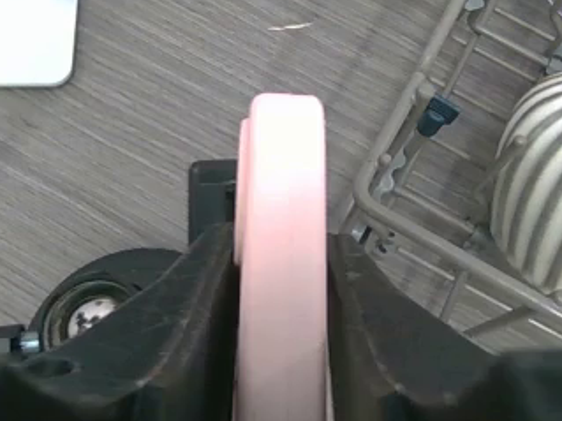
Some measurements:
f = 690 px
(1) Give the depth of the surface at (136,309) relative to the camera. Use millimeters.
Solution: Looks like 100 millimeters.
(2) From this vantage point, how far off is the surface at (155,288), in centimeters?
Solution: 10.8 centimeters.
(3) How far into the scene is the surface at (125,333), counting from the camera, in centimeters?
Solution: 8.9 centimeters or so.
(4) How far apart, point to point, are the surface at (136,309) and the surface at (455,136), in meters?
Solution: Approximately 0.303 meters.
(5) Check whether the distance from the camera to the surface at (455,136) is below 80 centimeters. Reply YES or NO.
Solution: YES
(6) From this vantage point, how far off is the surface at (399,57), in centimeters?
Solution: Roughly 38.5 centimeters from the viewpoint.
